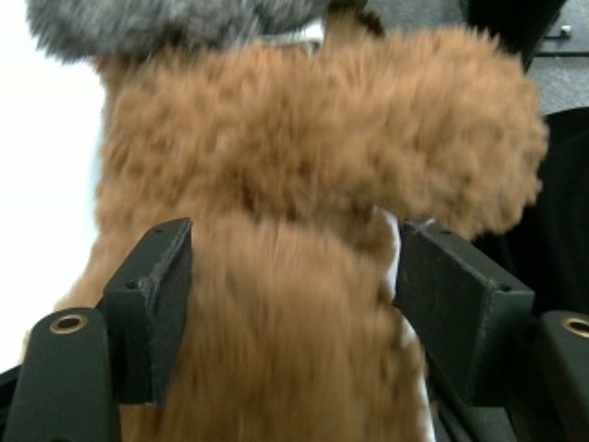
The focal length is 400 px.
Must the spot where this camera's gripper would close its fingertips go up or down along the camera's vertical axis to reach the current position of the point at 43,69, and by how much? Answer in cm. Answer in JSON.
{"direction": "up", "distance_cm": 12.1}

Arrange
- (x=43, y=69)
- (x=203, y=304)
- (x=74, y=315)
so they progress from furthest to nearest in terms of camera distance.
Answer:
(x=43, y=69) → (x=203, y=304) → (x=74, y=315)

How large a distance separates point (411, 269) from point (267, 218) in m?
0.056

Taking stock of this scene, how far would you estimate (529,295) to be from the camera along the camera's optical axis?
0.230 feet

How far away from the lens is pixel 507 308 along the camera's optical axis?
0.071m

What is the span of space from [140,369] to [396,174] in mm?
99

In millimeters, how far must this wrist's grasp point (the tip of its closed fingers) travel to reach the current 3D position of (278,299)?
17

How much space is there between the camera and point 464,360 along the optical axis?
7.6 cm

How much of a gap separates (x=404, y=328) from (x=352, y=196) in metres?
0.047

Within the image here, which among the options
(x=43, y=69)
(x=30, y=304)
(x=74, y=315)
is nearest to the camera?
(x=74, y=315)

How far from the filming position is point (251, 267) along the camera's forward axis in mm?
124

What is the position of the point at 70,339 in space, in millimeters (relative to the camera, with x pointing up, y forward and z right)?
(-18, 57, -34)

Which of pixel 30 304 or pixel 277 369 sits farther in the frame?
pixel 30 304

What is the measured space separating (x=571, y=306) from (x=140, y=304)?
26.3 centimetres

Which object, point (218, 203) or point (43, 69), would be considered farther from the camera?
point (43, 69)

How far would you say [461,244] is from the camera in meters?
0.088

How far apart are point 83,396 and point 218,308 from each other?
0.057 meters

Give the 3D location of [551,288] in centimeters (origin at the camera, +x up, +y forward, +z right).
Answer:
(-4.2, 26.1, 15.9)

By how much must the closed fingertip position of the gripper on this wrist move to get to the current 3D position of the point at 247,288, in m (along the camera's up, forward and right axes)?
(-0.012, 0.004, -0.014)

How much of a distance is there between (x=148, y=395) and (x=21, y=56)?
325 mm

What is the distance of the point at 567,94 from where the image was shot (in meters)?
1.153

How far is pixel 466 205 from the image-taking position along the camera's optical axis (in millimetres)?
131

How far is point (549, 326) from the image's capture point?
0.217 feet

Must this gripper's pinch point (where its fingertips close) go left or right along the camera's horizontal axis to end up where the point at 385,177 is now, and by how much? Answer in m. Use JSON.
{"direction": "right", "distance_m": 0.030}

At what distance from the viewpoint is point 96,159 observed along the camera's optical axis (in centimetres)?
24.9

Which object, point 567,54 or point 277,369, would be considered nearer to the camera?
point 277,369

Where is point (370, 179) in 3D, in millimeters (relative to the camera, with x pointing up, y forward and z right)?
(14, 135, 25)
